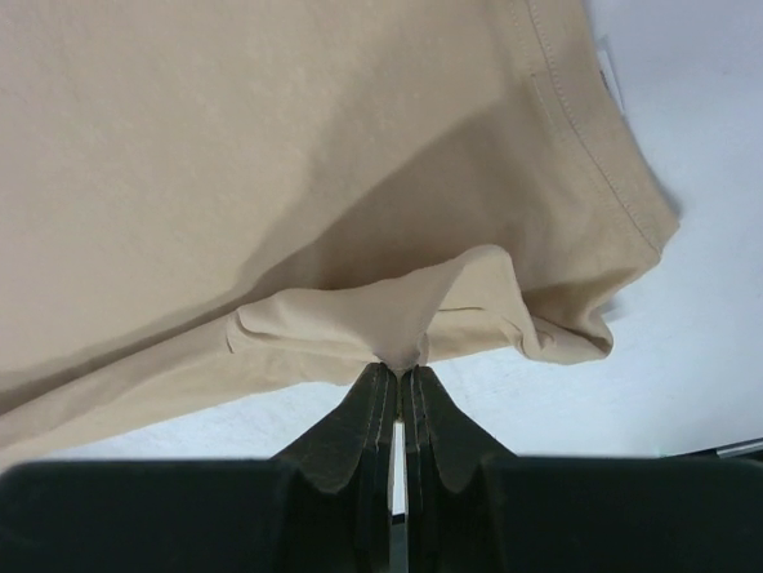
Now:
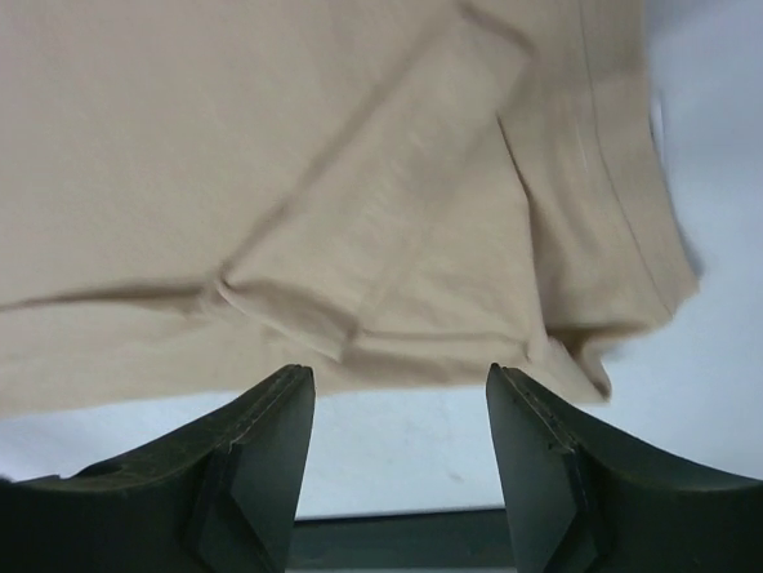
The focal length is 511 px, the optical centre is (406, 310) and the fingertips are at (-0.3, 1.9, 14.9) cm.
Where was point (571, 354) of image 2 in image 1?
[566, 315]
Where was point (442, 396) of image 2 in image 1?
[456, 363]
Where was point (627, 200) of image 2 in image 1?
[596, 151]
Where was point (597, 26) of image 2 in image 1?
out of view
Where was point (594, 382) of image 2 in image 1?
[592, 338]
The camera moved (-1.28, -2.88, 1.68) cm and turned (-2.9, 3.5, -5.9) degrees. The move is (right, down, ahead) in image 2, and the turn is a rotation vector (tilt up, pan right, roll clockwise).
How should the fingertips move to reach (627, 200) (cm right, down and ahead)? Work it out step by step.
Match in image 1: (596, 151)
Lens distortion: small
Corrected for the turn = (596, 151) rotated by (2.9, -3.5, 5.9) degrees = (580, 145)
Disparity in y = 145 − 200 = -55 px
Pixels from centre = 145 − 310 = -165 px
Depth = (focal length × move down − pixels from centre × move ahead) / disparity = (511 × (-2.88) − (-165) × 1.68) / (-55) = (-1471.68 − (-277.2)) / (-55) = -1194.48 / (-55) = 21.7 cm
Right of the camera = (x − centre x) × depth / focal length = (627 − 406) × 21.7 / 511 = 9.4 cm
Down from the camera = (y − centre y) × depth / focal length = (200 − 310) × 21.7 / 511 = -4.7 cm
From the fingertips = (right, down, depth) − fingertips = (9.4, -4.7, 21.7) − (-0.3, 1.9, 14.9) = (9.7, -6.6, 6.8) cm
Would the fingertips close on that exact spot? no
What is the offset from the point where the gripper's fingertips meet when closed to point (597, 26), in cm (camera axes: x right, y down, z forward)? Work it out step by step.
Match in image 1: out of view, so can't triangulate
Depth by eye ≈ 16.5 cm
Right of the camera ≈ 6.3 cm
Down from the camera ≈ -9.4 cm
From the fingertips = (right, down, depth) − fingertips = (6.3, -9.4, 16.5) − (-0.3, 1.9, 14.9) = (6.6, -11.3, 1.6) cm
Would the fingertips close on that exact spot? no
